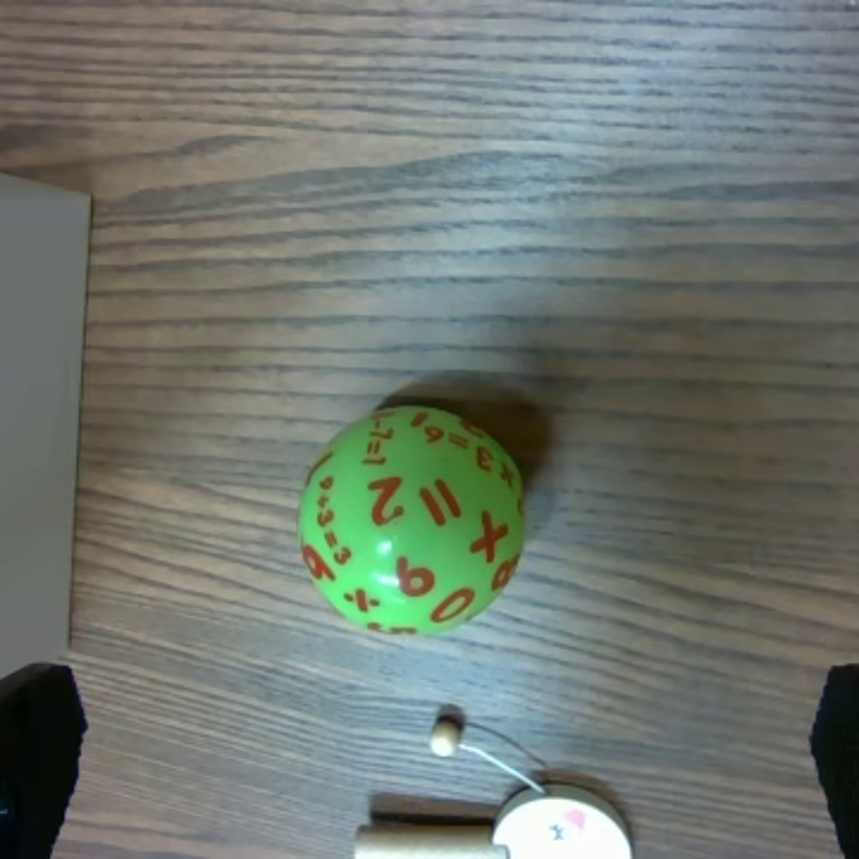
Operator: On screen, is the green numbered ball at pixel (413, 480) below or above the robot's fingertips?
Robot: Above
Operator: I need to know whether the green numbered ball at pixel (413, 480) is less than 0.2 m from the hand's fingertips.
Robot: Yes
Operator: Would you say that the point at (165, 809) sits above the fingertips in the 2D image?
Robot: No
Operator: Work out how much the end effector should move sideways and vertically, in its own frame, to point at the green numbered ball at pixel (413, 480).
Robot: Left by 0.006 m, down by 0.024 m
